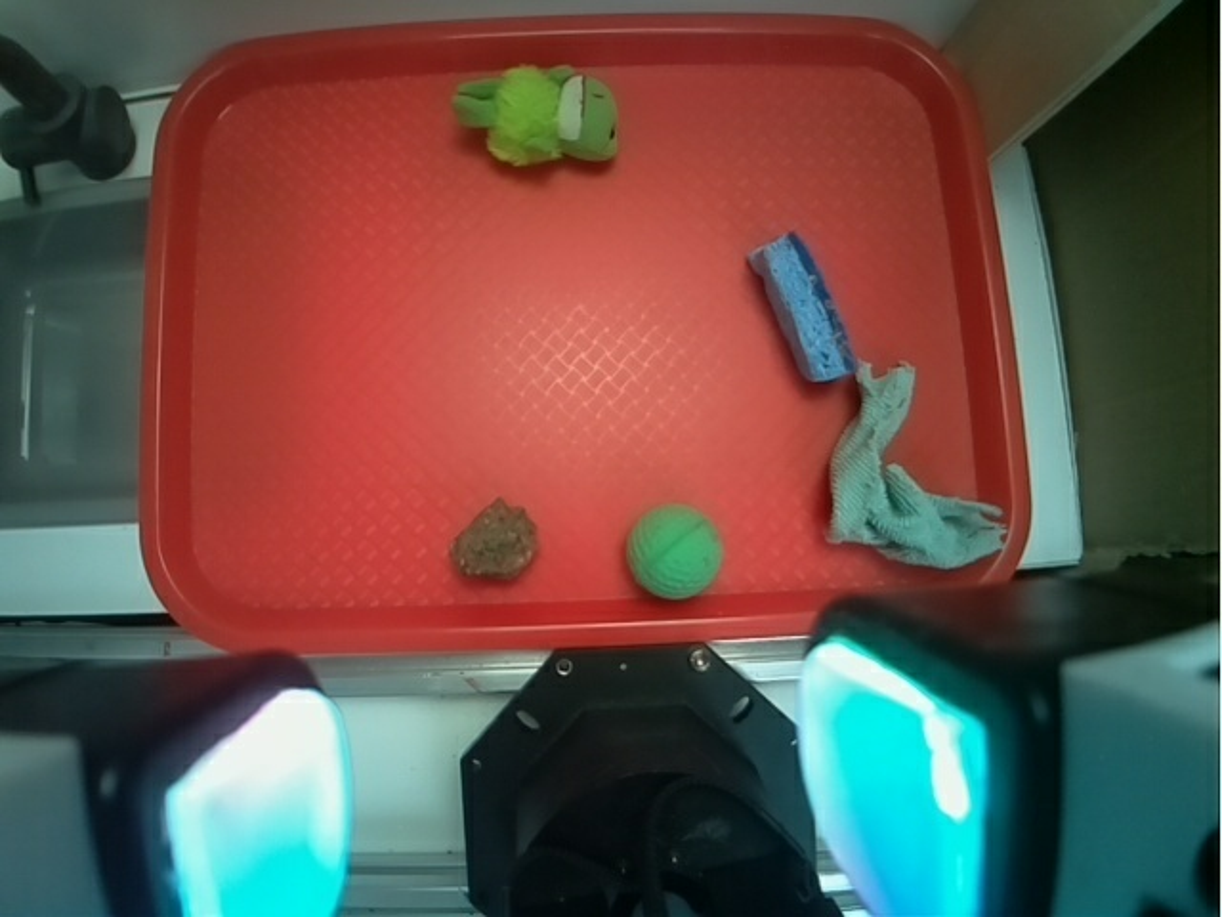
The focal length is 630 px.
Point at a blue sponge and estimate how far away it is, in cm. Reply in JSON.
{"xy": [806, 308], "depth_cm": 27.4}
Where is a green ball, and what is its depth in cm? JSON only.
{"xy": [673, 551], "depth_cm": 26.5}
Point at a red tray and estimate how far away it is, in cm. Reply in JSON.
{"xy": [384, 383], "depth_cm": 29.6}
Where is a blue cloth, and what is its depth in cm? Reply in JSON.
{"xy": [888, 480], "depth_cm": 28.1}
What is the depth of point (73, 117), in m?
0.282
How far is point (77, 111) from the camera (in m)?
0.283
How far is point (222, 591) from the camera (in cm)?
28.7
